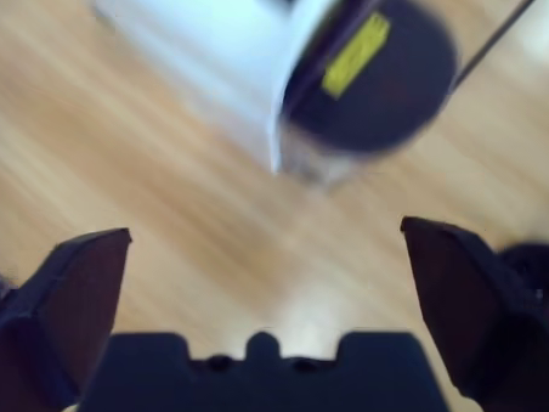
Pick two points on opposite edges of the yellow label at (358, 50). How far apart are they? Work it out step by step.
Real size ≈ 5.3 cm
Endpoints: (326, 90), (386, 18)
Apparent size = √((386 − 326)² + (90 − 18)²) = 94 px
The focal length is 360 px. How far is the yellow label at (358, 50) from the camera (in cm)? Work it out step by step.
Depth = focal length × real size / apparent size = 360 × 5.3 / 94 = 20.3 cm
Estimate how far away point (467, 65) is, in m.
0.365
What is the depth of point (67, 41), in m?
0.385
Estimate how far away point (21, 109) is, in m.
0.387
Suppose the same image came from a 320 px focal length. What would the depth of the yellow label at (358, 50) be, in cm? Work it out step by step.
Depth = focal length × real size / apparent size = 320 × 5.3 / 94 = 18.0 cm
